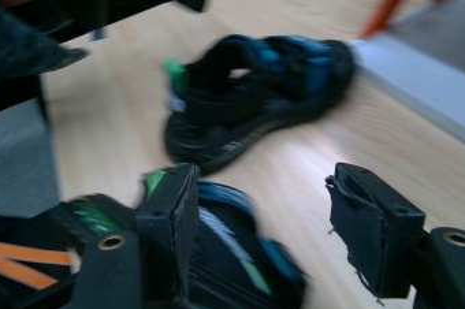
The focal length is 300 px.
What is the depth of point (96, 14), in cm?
27.2
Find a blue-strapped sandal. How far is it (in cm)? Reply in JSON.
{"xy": [263, 85], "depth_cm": 22.0}
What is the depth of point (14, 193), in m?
1.191
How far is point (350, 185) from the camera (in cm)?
9.1
